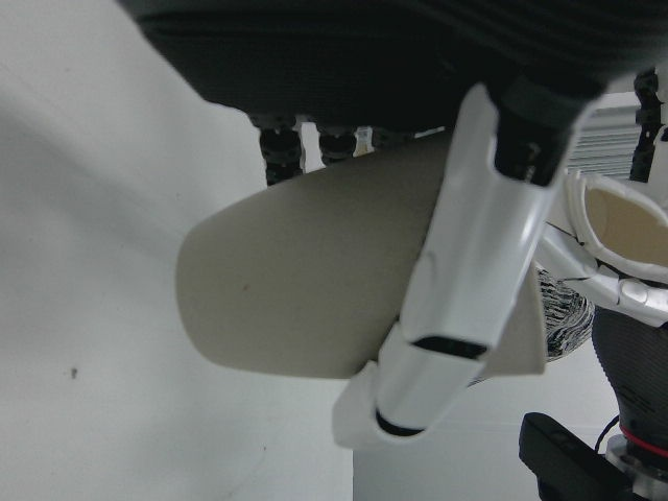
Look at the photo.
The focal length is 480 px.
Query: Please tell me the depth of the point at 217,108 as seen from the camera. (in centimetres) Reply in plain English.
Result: The point at 217,108 lies at roughly 54.2 centimetres from the camera.
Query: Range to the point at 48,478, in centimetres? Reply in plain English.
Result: From where the picture was taken, the point at 48,478 is about 29.7 centimetres away.
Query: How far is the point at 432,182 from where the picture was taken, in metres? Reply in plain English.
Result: The camera is separated from the point at 432,182 by 0.109 metres.
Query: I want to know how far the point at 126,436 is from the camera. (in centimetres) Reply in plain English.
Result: The distance from the camera to the point at 126,436 is 37.0 centimetres.
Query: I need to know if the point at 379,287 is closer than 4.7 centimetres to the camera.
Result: no
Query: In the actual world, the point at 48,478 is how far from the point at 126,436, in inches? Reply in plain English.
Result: distance from the point at 48,478 to the point at 126,436 is roughly 2.9 inches
